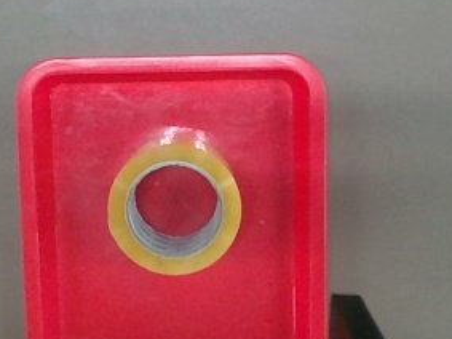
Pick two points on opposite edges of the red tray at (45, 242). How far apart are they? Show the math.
Actual size ≈ 26.5 cm
Edges: (22, 245), (325, 239)
Apparent size = √((325 − 22)² + (245 − 239)²) = 303 px
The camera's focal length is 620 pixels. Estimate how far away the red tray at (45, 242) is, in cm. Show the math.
Depth = focal length × actual size / apparent size = 620 × 26.5 / 303 = 54.2 cm
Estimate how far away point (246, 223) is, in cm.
56.5
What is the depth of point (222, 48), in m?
0.555
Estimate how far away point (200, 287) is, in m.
0.570
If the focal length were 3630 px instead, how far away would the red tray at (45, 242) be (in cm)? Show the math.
Depth = focal length × actual size / apparent size = 3630 × 26.5 / 303 = 317.5 cm
